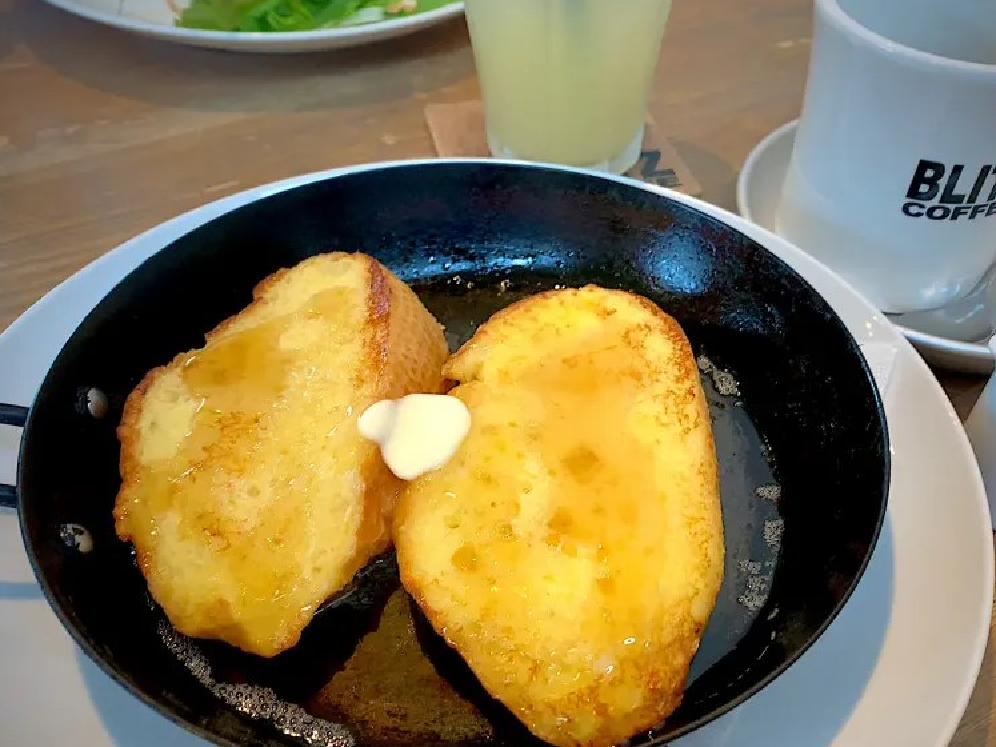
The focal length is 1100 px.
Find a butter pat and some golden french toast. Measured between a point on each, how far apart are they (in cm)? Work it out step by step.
Butter pat: at (416, 431), depth ~ 28.1 cm
Golden french toast: at (574, 518), depth ~ 25.9 cm
Difference in the image plane ~ 4.5 cm
Depth difference = 28.1 - 25.9 = 2.2 cm
Distance = sqrt(difference in the image plane**2 + depth difference**2) = sqrt(4.5**2 + 2.2**2) = 5.0 cm
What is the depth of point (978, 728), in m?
0.272
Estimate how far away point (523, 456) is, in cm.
27.6
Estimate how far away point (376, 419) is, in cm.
28.2
